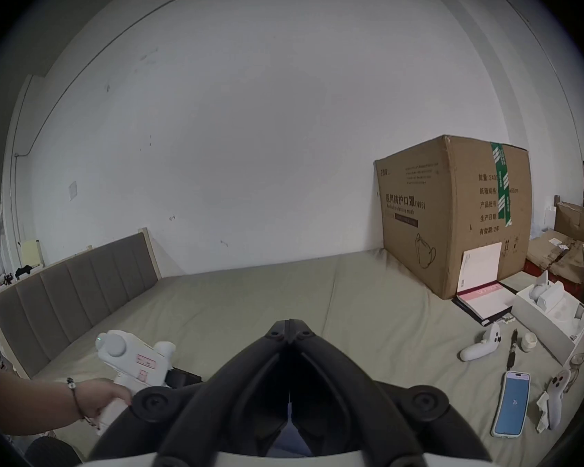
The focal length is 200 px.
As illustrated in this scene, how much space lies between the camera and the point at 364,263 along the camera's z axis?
887 millimetres

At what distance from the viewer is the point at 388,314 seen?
1.617ft

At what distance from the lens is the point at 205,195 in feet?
3.502

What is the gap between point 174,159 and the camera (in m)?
1.027

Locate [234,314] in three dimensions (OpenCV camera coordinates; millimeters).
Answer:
(-200, 284, 626)

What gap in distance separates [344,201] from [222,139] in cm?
77.4

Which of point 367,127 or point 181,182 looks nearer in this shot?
point 367,127

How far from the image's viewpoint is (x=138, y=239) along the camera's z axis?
1.036 meters

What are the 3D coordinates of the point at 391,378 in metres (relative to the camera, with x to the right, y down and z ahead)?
(0.201, 0.286, 0.286)

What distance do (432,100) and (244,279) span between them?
157.0 cm

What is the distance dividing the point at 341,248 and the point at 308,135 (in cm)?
65.4

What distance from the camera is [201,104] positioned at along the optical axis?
0.948 metres

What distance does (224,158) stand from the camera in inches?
40.11

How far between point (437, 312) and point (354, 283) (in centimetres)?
33.7

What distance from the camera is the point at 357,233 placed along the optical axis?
106.8cm

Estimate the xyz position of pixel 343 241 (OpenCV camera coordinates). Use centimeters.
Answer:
(29.5, 4.4, 108.1)

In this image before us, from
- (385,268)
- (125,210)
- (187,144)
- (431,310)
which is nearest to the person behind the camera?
(431,310)

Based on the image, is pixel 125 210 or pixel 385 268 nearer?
pixel 385 268

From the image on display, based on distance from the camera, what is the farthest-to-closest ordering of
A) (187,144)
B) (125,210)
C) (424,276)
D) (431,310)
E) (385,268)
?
(125,210) → (187,144) → (385,268) → (424,276) → (431,310)

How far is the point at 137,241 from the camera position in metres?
1.016

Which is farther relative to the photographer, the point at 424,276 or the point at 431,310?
the point at 424,276

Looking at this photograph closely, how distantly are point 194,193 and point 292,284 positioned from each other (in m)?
0.789

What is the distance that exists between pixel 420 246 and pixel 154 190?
4.945 feet
